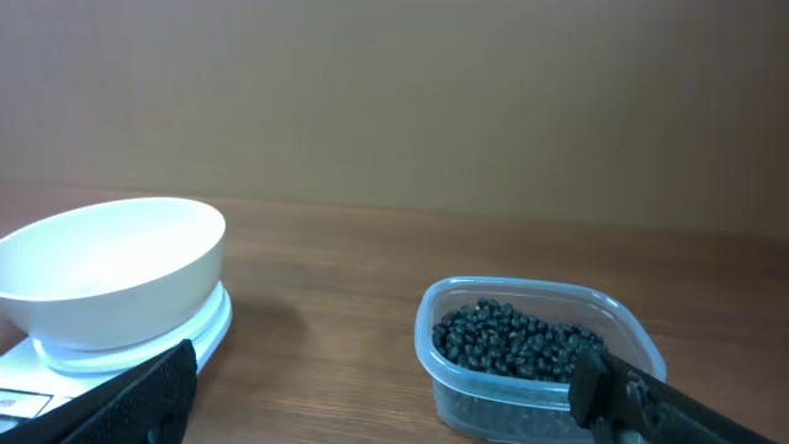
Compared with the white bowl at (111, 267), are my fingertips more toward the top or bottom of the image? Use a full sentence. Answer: The fingertips are closer to the bottom edge than the white bowl at (111, 267).
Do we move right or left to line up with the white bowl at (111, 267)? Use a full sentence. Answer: To reach the white bowl at (111, 267), the hand has to go left.
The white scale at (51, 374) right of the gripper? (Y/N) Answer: N
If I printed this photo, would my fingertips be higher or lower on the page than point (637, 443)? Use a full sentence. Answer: The fingertips are higher in the photo.
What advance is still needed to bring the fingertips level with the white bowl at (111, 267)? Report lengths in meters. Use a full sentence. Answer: In the pointing direction, the distance still to close between the jaws and the white bowl at (111, 267) is 0.251 meters.
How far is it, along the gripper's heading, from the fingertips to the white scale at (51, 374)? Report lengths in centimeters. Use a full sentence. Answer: Looking down the gripper's axis, the fingertips are behind the white scale at (51, 374) by 14.4 centimeters.
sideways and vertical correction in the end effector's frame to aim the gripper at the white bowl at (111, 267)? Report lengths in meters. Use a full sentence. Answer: To center the white bowl at (111, 267) on the tool axis, the gripper moves 0.267 meters left and 0.125 meters down.
